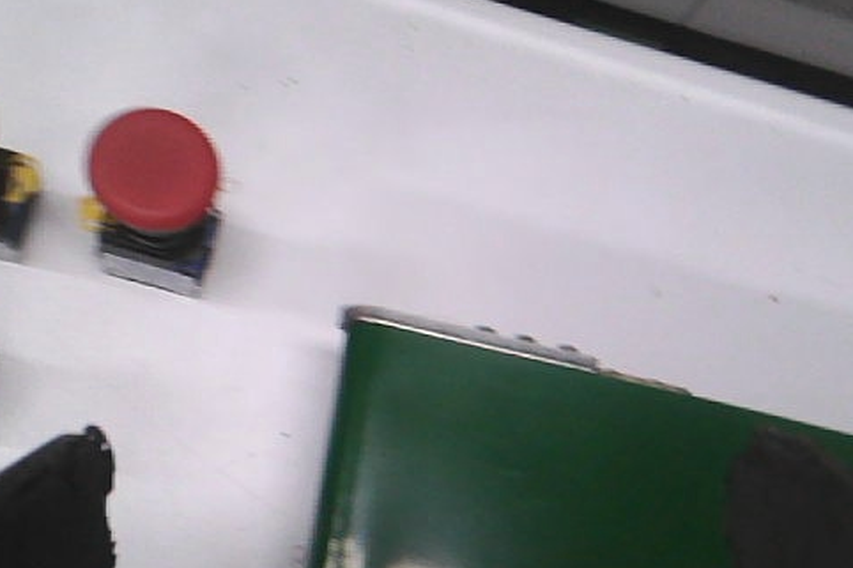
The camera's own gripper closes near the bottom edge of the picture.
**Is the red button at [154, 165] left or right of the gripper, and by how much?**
3.1 in to the left.

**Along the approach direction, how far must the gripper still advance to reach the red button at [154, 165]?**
About 6.2 in.

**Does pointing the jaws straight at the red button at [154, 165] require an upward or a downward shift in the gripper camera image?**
Up.

